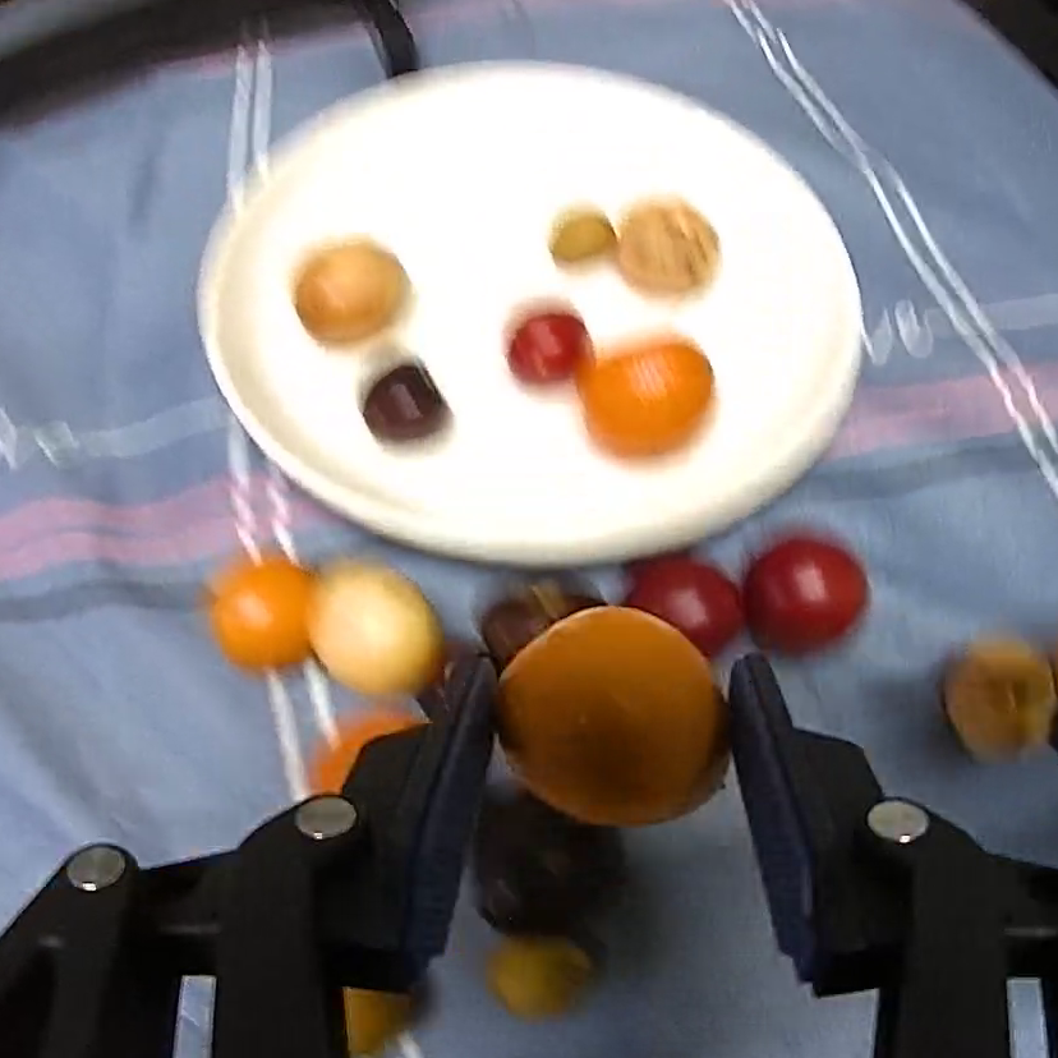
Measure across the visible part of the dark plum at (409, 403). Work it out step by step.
Real size ≈ 2.6 cm
Endpoints: (369, 429), (435, 388)
Apparent size = √((435 − 369)² + (429 − 388)²) = 78 px
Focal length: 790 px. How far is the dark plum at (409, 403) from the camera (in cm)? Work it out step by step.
Depth = focal length × real size / apparent size = 790 × 2.6 / 78 = 26.3 cm
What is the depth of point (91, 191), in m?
0.33
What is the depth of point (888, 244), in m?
0.35
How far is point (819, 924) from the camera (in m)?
0.07
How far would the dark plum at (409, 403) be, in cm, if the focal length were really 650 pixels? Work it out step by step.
Depth = focal length × real size / apparent size = 650 × 2.6 / 78 = 21.7 cm
